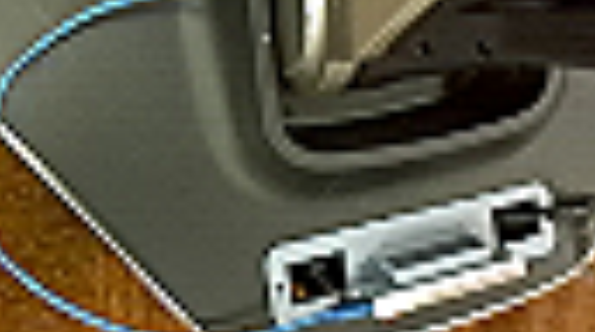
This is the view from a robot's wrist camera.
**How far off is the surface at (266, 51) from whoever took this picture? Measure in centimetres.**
Around 34.4 centimetres.

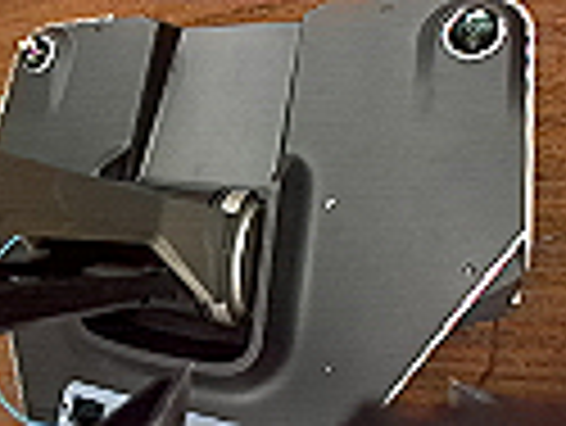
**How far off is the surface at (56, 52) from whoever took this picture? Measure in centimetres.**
Around 53.9 centimetres.

